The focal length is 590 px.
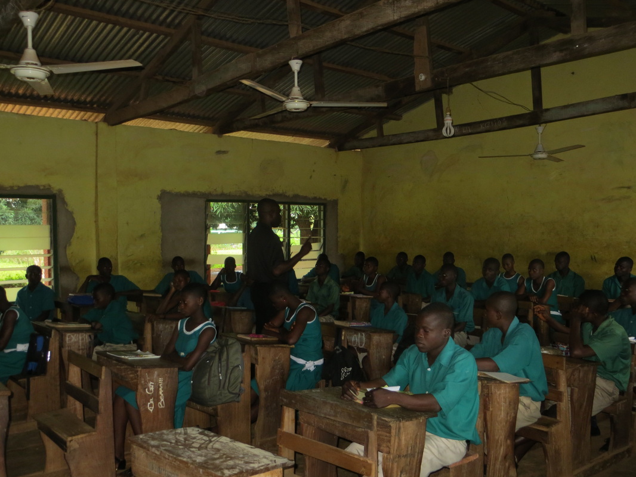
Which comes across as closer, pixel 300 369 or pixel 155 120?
pixel 300 369

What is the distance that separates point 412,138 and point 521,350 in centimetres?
669

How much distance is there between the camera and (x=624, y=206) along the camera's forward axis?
8375 millimetres

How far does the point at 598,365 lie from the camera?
3928 mm

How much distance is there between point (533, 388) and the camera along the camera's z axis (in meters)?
3.51

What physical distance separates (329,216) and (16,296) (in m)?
5.50

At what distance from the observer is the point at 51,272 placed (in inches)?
312

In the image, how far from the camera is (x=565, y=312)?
6.82 metres

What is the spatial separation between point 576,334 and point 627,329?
112cm

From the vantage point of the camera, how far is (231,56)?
7574mm

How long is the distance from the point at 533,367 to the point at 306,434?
1.43 meters

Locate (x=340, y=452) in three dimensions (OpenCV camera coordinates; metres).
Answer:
(0.10, 0.94, 2.62)

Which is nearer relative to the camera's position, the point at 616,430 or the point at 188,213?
the point at 616,430

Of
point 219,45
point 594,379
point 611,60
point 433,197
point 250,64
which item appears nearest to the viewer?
point 594,379

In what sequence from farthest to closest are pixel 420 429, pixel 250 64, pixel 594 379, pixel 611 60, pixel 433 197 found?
pixel 433 197
pixel 611 60
pixel 250 64
pixel 594 379
pixel 420 429

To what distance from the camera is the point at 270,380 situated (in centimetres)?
427

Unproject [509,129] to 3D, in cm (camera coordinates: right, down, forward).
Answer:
(280, -160, 867)

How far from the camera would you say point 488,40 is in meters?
9.09

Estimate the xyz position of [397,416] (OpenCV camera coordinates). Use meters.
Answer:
(0.34, 0.75, 2.51)

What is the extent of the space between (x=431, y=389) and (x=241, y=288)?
4.66 meters

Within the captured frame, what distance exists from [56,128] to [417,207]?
6.08m

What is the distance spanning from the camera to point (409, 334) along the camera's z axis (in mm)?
5203

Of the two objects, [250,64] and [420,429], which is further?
[250,64]
